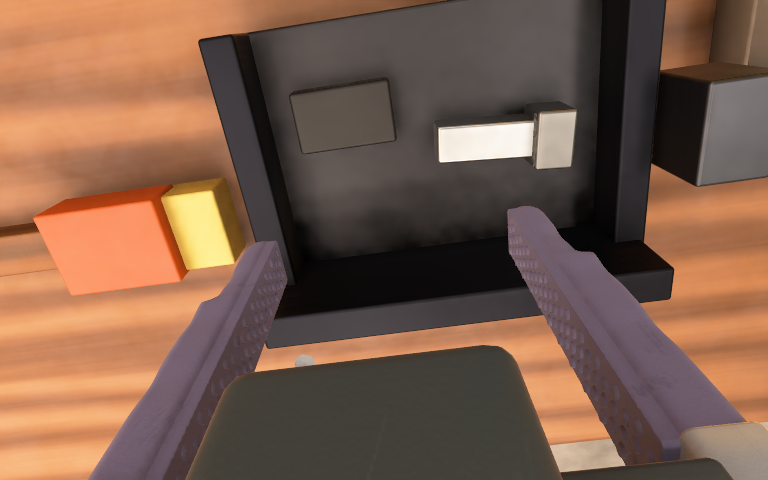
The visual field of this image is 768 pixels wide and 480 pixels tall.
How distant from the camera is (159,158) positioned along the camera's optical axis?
328 mm

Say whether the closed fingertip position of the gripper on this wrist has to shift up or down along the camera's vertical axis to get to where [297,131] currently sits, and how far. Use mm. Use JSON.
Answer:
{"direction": "up", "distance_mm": 62}

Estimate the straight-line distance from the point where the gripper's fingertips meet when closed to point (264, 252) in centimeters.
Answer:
4.5

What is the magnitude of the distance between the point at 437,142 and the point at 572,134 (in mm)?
71

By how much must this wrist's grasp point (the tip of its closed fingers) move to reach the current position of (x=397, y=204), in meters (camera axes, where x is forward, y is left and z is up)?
(0.127, -0.005, 0.024)

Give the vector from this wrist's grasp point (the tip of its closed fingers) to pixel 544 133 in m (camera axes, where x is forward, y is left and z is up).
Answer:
(0.081, -0.081, 0.058)

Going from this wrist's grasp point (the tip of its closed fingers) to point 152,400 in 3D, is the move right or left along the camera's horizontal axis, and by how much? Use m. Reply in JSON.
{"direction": "left", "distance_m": 0.051}

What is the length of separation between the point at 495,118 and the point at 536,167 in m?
0.036

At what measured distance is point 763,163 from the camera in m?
0.224

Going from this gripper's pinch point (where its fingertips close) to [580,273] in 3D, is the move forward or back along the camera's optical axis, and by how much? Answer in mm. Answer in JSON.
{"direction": "back", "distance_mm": 51}

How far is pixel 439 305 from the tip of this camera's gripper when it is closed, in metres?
0.092

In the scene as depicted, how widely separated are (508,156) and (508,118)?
0.021m

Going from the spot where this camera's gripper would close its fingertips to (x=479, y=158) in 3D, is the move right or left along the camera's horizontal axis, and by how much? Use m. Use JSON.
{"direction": "right", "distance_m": 0.049}

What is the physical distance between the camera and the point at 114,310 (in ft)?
1.248

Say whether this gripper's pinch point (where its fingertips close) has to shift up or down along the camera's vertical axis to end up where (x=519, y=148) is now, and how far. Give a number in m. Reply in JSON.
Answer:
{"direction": "up", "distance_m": 0.052}

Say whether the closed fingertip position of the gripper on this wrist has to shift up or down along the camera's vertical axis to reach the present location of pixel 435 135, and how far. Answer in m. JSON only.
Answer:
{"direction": "up", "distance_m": 0.061}

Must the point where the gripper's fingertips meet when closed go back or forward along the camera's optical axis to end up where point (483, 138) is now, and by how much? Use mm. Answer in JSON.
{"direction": "forward", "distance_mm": 89}

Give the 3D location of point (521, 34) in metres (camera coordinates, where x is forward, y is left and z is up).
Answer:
(0.255, -0.074, 0.111)

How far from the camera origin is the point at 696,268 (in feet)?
1.203

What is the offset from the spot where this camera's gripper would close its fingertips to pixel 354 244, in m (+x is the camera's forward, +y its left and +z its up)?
(0.138, 0.023, -0.001)
